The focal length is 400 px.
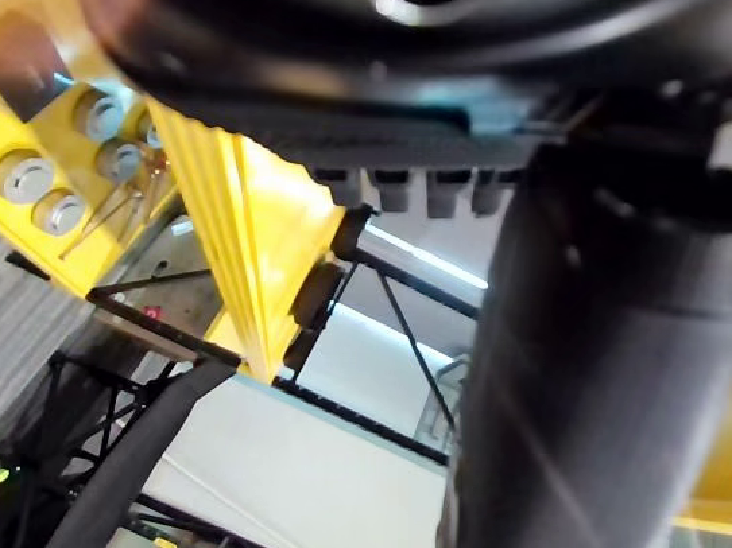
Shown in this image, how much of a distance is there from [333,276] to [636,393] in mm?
720

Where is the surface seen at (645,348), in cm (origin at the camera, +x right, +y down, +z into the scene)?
(2.9, 0.8, 4.0)

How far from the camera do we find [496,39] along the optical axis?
4.1cm

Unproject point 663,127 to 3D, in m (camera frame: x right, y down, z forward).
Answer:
(0.034, -0.017, 0.043)

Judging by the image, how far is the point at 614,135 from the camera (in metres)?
0.04

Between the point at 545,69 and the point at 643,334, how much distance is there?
30 millimetres

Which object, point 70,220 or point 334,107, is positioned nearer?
point 334,107

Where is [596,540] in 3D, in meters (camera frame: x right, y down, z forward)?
(0.030, 0.035, 0.050)

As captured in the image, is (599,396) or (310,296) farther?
(310,296)

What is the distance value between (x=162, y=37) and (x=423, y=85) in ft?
0.11

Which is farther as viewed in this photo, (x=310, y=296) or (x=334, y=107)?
(x=310, y=296)

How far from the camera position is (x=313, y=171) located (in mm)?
88

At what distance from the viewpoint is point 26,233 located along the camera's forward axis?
843 mm

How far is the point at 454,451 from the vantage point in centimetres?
6.7

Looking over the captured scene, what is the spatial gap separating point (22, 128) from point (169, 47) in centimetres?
91.0

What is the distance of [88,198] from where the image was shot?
3.158 ft

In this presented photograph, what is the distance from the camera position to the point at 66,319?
1.47 metres

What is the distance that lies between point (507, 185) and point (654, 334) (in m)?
0.04

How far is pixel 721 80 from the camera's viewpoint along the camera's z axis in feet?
0.14

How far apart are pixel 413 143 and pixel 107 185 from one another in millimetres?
1134

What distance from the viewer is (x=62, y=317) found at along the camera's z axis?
1.46 meters
